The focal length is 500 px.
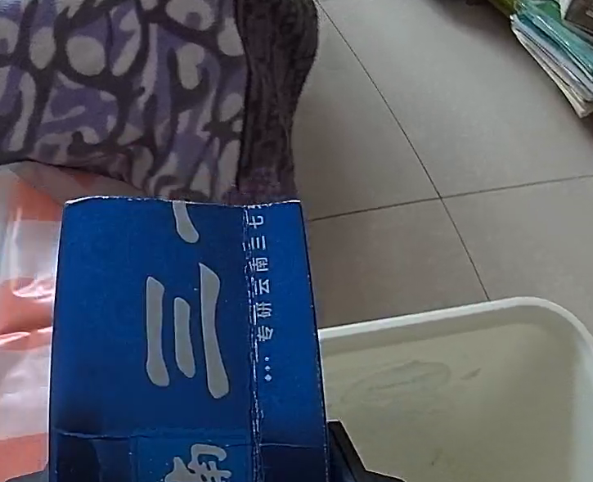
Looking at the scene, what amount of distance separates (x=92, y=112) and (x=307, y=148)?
38.3cm

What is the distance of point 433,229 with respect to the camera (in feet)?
2.032

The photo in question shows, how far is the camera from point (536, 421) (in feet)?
0.945

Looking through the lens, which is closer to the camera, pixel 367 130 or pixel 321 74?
pixel 367 130

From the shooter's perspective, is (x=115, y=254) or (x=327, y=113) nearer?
(x=115, y=254)

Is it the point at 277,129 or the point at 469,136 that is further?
the point at 469,136

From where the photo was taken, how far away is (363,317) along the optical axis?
54.7 cm

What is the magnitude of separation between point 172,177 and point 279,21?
174 millimetres

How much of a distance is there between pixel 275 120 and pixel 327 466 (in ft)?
1.224

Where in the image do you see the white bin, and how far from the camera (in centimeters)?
(536,398), 28.5 centimeters

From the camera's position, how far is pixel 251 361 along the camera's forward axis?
96mm

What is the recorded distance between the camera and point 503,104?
77.5cm

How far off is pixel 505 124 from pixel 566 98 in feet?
0.592

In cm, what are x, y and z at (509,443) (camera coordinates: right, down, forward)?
(16.2, 14.0, 32.5)

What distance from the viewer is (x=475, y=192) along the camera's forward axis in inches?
25.90

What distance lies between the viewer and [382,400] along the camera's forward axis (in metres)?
0.317

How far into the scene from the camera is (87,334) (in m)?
0.089

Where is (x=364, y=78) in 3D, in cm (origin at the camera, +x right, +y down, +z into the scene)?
(12.0, -27.3, 81.5)

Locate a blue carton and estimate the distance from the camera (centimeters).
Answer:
(192, 431), 8.7 centimeters
